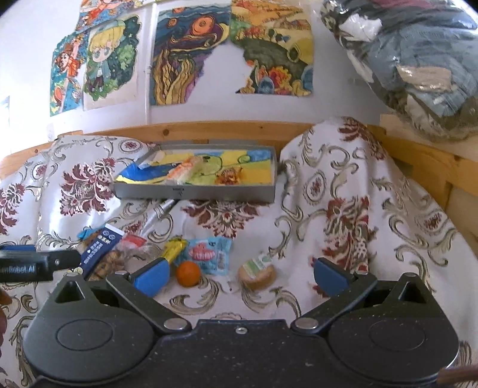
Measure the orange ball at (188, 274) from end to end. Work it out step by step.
True size: about 4.0 cm
Endpoints: (184, 260), (192, 287)
Apparent size = sqrt((192 - 184)^2 + (287 - 260)^2) = 28 px
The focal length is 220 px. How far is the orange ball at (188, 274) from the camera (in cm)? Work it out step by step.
Distance from the camera = focal length * true size / apparent size = 220 * 4.0 / 28 = 31.4 cm
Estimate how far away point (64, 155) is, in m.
0.442
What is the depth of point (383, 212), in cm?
27.0
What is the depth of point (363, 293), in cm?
6.9
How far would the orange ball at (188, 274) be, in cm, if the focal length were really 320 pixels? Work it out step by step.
Distance from the camera = focal length * true size / apparent size = 320 * 4.0 / 28 = 45.7 cm
